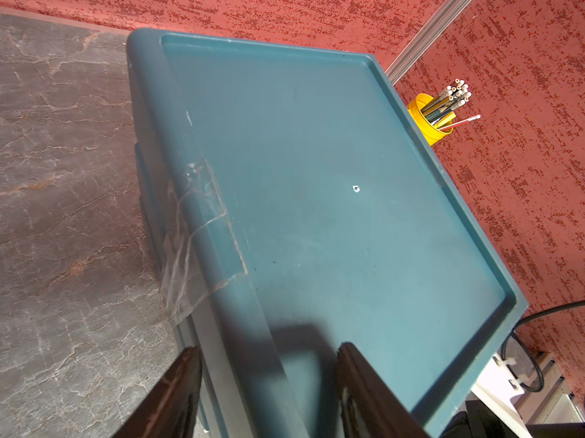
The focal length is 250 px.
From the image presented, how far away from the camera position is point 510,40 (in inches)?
22.18

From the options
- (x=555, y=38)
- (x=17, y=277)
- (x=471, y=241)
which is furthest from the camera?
(x=555, y=38)

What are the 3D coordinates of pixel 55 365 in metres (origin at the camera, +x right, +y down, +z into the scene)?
(-0.217, 0.125, 0.204)

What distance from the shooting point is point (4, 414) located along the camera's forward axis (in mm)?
179

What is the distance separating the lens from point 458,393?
11.7 cm

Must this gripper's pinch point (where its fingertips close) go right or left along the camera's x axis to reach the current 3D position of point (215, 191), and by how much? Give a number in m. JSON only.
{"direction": "left", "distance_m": 0.021}

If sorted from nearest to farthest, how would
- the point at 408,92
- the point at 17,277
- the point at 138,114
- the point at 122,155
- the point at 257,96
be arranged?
the point at 138,114 < the point at 257,96 < the point at 17,277 < the point at 122,155 < the point at 408,92

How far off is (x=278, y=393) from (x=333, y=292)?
4.4 cm

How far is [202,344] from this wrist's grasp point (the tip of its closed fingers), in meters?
0.028

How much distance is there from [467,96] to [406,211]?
0.375m

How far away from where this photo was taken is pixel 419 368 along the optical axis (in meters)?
0.118

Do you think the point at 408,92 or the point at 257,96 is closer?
the point at 257,96

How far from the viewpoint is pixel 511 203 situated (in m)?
0.597

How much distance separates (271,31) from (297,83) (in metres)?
0.459

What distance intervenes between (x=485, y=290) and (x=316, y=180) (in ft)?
0.422

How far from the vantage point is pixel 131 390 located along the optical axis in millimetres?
224

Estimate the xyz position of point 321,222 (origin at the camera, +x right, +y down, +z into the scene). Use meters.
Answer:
(0.013, 0.002, 0.122)

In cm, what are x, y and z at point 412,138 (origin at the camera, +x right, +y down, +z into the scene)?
(8.8, -5.6, 19.4)

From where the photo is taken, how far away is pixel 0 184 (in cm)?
22.9

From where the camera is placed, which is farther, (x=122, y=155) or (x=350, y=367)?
(x=122, y=155)

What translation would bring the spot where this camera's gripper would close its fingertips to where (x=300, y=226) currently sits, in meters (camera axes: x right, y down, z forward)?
(0.013, -0.047, 0.019)

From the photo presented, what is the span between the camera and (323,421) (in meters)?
0.085

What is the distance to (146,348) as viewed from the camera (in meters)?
0.242

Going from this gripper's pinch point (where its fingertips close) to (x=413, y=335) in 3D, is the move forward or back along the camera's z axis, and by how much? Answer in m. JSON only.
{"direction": "forward", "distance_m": 0.029}

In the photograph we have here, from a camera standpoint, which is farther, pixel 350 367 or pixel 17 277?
pixel 17 277

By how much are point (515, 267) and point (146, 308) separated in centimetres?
74.5

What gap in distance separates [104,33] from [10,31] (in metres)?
0.110
